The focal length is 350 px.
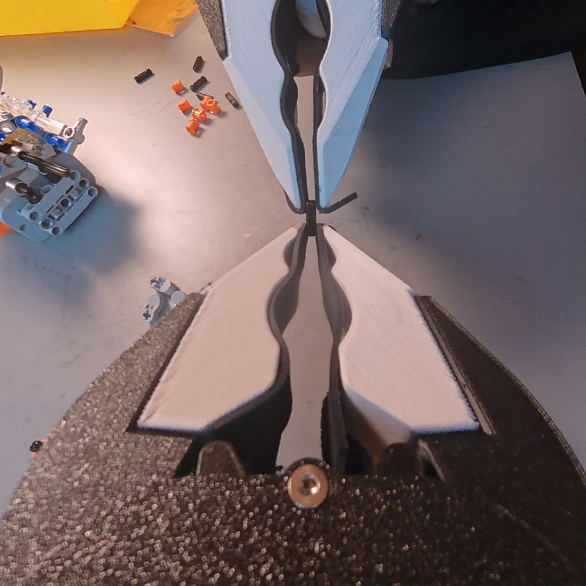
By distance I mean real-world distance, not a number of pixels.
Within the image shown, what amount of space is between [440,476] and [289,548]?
0.027 m

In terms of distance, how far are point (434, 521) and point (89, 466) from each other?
5.5cm

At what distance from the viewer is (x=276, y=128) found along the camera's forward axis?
0.130 m

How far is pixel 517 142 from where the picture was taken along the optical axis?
0.194 metres

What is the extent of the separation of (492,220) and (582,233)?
0.141 ft

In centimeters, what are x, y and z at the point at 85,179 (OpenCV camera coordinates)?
(-13.1, -7.4, 22.5)

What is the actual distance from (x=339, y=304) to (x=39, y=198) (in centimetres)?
20.1

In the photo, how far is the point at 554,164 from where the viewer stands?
18.4 cm

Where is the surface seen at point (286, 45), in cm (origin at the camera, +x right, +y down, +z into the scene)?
(-0.2, -10.6, 13.9)

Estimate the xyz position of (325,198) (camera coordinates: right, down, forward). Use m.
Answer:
(0.014, -0.039, 0.137)

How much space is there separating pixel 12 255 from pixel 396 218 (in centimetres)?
24.2

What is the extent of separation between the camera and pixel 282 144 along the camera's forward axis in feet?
0.427

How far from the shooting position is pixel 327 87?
0.123 metres

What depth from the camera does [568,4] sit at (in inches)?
8.02

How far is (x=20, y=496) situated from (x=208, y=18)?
155 millimetres

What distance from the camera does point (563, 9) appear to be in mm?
204

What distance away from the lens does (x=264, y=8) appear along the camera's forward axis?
0.124 m

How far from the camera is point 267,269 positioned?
10.7 cm
